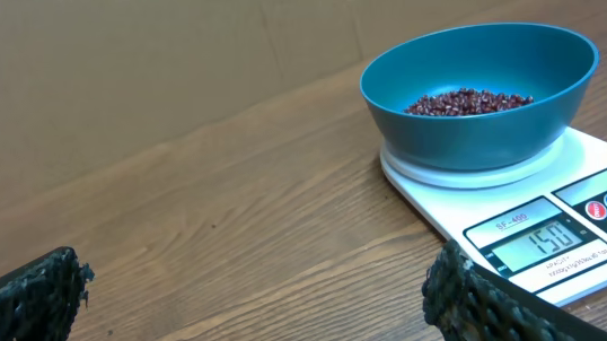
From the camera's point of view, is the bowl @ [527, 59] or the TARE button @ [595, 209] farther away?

The bowl sits farther back.

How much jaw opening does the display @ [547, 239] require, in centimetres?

1.9 centimetres

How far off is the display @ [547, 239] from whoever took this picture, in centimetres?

Roughly 24.0 centimetres from the viewpoint.

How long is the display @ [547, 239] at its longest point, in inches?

It's about 2.0 inches long.

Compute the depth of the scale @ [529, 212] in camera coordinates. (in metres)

0.257 metres from the camera.

